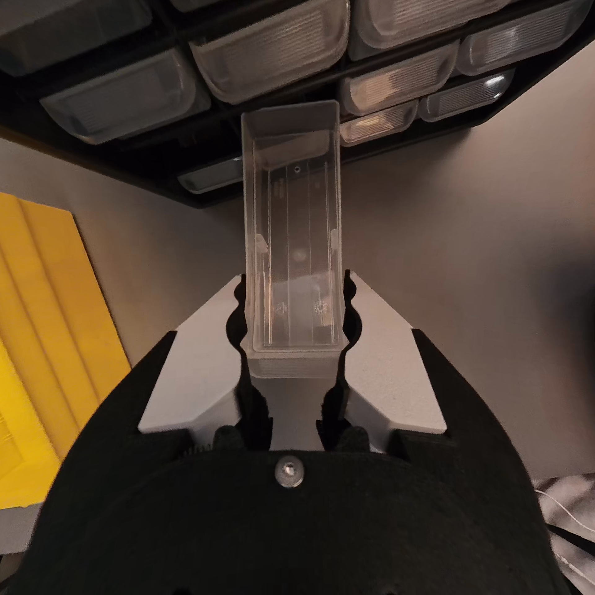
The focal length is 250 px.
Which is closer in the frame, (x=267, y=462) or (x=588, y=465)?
(x=267, y=462)

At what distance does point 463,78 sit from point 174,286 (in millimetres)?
283

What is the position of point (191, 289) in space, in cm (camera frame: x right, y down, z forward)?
(-11.0, -0.9, 26.0)

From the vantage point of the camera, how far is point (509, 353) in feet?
0.817

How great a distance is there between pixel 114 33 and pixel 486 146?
26.8 cm

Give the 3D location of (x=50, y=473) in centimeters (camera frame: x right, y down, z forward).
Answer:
(-27.7, 19.8, 28.0)

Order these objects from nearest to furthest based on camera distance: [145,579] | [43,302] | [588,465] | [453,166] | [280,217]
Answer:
1. [145,579]
2. [280,217]
3. [43,302]
4. [453,166]
5. [588,465]

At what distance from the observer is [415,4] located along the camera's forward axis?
0.282ft

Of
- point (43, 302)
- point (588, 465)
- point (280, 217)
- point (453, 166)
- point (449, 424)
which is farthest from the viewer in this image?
point (588, 465)

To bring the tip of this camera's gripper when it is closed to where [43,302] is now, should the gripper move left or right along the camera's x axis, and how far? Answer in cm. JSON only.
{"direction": "left", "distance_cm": 20.4}

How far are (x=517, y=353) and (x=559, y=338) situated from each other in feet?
0.129

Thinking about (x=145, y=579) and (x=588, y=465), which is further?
(x=588, y=465)

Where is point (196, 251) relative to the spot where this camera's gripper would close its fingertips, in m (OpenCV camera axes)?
(-0.102, -0.032, 0.100)

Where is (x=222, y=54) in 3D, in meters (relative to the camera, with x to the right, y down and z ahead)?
(-0.027, -0.087, 0.090)

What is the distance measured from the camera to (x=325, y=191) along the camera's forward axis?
0.471ft

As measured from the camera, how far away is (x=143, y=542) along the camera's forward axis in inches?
1.64

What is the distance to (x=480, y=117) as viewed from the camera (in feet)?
0.644

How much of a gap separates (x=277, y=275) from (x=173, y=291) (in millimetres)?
163

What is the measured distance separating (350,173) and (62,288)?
0.279 meters

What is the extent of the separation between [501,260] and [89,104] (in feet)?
1.008

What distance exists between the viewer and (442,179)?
22.6 cm

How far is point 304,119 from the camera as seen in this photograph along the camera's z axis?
135 millimetres

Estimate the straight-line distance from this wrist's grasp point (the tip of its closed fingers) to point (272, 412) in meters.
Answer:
0.192

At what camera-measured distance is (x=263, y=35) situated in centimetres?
8.7

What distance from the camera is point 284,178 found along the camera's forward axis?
0.145 m

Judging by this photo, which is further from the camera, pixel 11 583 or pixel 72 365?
pixel 72 365

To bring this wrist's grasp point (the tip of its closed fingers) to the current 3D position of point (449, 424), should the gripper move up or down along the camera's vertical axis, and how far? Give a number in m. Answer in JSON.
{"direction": "down", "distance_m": 0.046}
